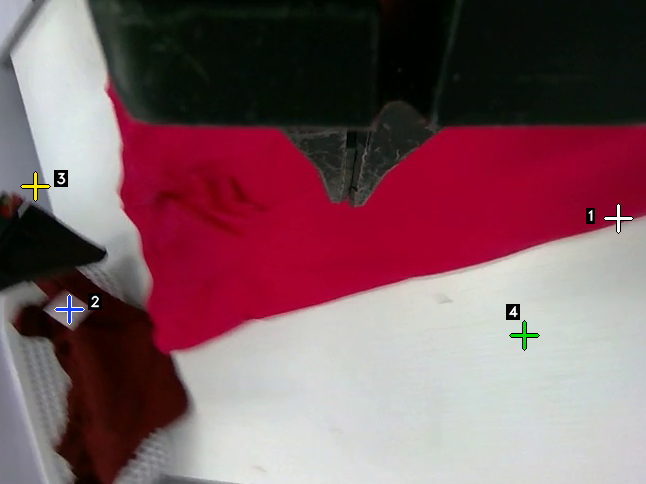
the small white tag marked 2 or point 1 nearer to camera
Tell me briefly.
point 1
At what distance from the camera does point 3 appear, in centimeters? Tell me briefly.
Around 70.8 centimetres.
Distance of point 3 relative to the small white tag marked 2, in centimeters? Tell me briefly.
About 35.1 centimetres apart.
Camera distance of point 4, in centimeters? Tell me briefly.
Approximately 28.6 centimetres.
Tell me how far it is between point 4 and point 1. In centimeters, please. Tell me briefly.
Around 9.8 centimetres.
